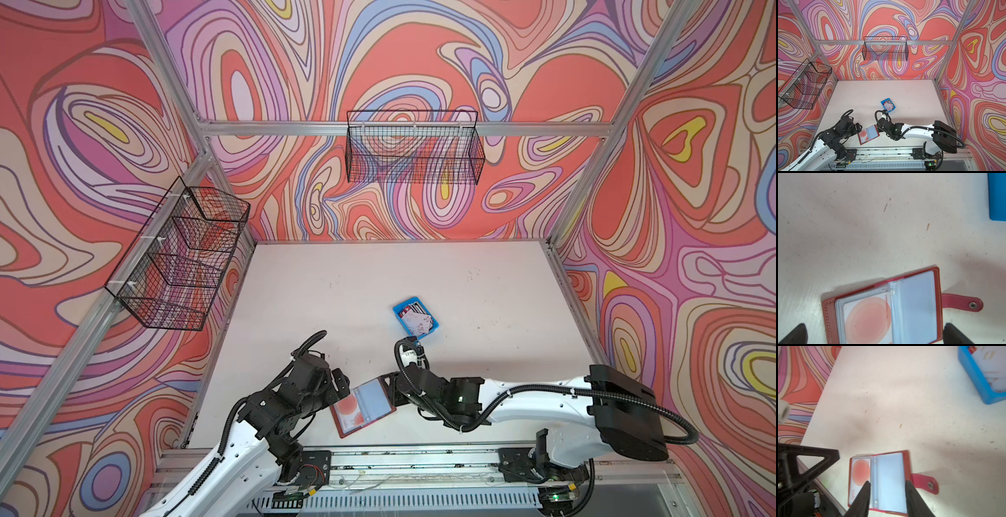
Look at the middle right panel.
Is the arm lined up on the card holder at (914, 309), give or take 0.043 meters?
Nope

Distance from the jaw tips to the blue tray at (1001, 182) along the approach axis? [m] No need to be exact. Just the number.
0.19

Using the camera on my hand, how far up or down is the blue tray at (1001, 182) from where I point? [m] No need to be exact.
up by 0.07

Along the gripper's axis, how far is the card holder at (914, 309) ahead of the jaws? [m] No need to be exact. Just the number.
0.08

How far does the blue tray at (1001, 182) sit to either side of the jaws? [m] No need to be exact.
right by 0.20

